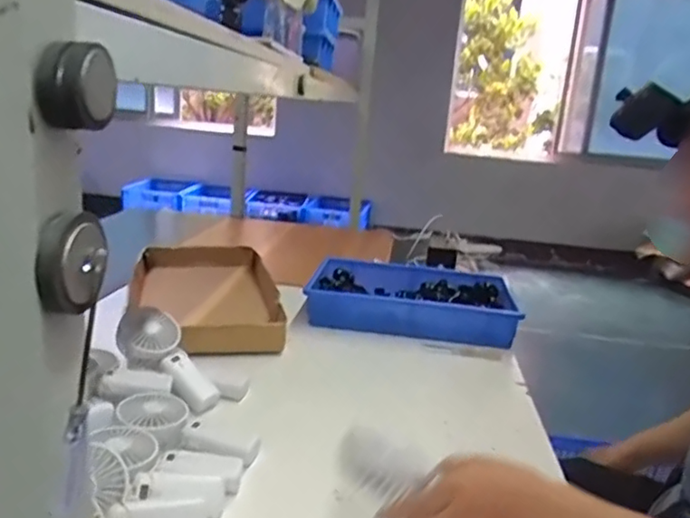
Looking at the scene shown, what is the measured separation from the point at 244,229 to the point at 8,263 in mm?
1819

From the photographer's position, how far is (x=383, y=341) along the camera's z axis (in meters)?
1.107

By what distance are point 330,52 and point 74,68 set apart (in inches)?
44.10

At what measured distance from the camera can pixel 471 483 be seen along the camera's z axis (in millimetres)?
555

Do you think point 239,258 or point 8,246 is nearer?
point 8,246

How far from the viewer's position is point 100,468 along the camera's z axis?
606mm

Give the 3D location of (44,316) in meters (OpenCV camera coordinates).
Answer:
(-0.127, 0.024, 0.257)

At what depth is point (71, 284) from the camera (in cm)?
25.4

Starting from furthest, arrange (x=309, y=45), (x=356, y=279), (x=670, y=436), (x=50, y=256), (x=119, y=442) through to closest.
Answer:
1. (x=356, y=279)
2. (x=309, y=45)
3. (x=670, y=436)
4. (x=119, y=442)
5. (x=50, y=256)

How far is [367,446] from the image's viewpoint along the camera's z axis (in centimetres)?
55.5

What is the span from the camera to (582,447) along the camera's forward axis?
1470mm

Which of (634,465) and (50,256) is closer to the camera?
(50,256)

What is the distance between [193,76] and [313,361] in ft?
1.679

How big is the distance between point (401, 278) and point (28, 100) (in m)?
1.185

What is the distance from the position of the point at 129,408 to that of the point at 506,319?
69.6 centimetres

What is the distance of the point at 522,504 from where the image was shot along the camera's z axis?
0.540 m

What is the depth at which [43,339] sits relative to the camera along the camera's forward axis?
0.259 meters

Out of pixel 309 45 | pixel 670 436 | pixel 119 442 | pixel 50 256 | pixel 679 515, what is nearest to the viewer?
pixel 50 256

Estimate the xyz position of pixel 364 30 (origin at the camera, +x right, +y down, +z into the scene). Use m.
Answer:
(0.058, -0.680, 1.799)

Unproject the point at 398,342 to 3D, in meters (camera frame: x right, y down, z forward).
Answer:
(0.099, 0.153, 1.106)

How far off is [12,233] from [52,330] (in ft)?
0.146

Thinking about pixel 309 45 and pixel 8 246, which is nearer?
pixel 8 246

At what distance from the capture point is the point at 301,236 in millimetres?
2064
